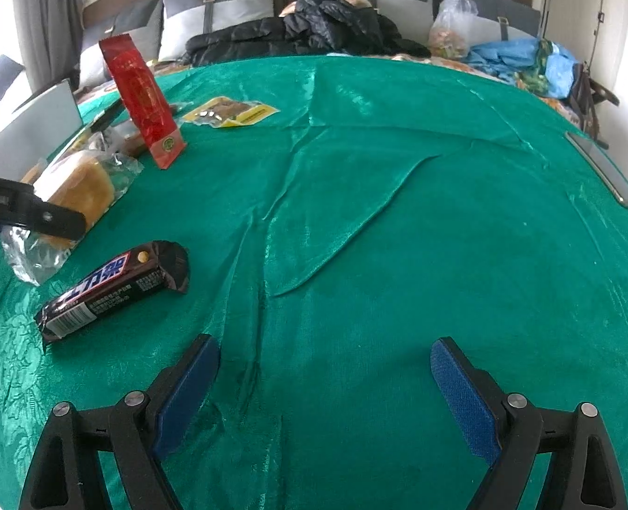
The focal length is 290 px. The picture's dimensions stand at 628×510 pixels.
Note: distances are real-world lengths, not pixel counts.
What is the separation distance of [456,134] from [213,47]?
93.5cm

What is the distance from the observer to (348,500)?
76 millimetres

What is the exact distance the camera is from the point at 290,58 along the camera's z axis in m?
0.449

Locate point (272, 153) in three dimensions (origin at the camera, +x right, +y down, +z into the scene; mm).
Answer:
(-33, -79, 213)

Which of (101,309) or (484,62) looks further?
(484,62)

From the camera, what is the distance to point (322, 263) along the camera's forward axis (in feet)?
0.474

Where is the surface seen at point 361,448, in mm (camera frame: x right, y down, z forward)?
(17, 72, 89)

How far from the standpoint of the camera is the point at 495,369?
103 mm

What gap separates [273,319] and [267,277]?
2.3 cm

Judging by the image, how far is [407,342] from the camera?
11.6cm

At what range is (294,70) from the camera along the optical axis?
1.260 feet

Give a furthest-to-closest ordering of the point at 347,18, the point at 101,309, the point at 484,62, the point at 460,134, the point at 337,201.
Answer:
the point at 484,62 → the point at 347,18 → the point at 460,134 → the point at 337,201 → the point at 101,309

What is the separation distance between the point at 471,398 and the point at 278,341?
0.080m

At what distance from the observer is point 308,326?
0.123 m

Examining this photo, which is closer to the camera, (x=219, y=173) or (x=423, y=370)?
(x=423, y=370)

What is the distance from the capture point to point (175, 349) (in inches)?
4.55

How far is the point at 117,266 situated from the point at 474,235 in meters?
0.200

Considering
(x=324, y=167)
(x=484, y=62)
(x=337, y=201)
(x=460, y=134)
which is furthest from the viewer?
(x=484, y=62)

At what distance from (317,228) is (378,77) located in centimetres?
32.3

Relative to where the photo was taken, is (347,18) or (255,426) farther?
(347,18)

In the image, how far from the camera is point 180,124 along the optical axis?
0.268 m

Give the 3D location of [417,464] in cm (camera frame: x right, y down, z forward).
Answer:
(3.9, 7.9, 8.3)

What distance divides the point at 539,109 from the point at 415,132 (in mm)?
358
